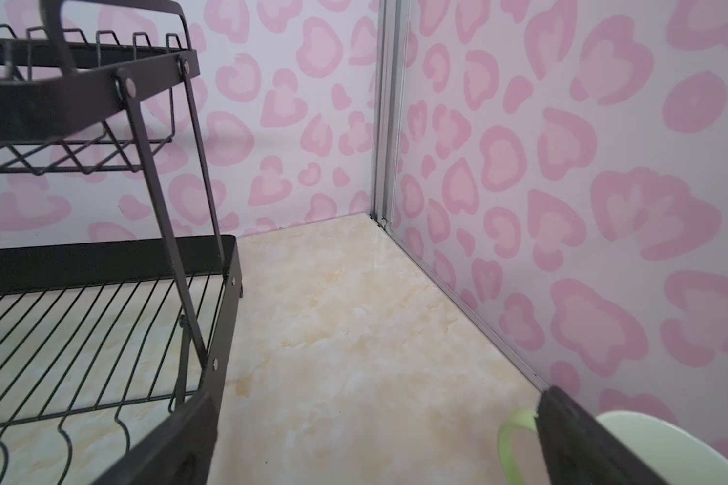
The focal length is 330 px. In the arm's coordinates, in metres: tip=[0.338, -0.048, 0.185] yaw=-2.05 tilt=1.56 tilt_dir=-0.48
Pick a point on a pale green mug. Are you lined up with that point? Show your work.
Pale green mug: at (678, 465)
Where the gripper would land, going straight down: below the picture
Error right in the picture: about 0.160 m
Error up in the picture: about 0.036 m
Picture right, in the arm's axes = (cos(yaw), sin(yaw)) = (cos(-2.05), sin(-2.05)) = (-0.461, -0.887)
Picture up, in the arm's axes = (-sin(yaw), cos(yaw)) = (0.887, -0.461)
Move = error right * picture right + error up * picture up = 0.160 * (-0.461, -0.887) + 0.036 * (0.887, -0.461) = (-0.042, -0.159) m
New position = tip + move = (0.338, -0.048) + (-0.042, -0.159) = (0.296, -0.207) m
Length of the move = sqrt((-0.042)^2 + (-0.159)^2) = 0.164 m
Lined up (within 0.02 m)? 0.164 >= 0.02, so no
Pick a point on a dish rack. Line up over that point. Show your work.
Dish rack: at (60, 260)
Where the gripper would land, going straight down: below the picture
Error right in the picture: about -0.323 m
Error up in the picture: about 0.219 m
Picture right, in the arm's axes = (cos(yaw), sin(yaw)) = (cos(-2.05), sin(-2.05)) = (-0.461, -0.887)
Picture up, in the arm's axes = (-sin(yaw), cos(yaw)) = (0.887, -0.461)
Move = error right * picture right + error up * picture up = -0.323 * (-0.461, -0.887) + 0.219 * (0.887, -0.461) = (0.343, 0.186) m
New position = tip + move = (0.338, -0.048) + (0.343, 0.186) = (0.681, 0.138) m
Length of the move = sqrt(0.343^2 + 0.186^2) = 0.390 m
Lined up already (within 0.02 m)? 0.390 >= 0.02, so no
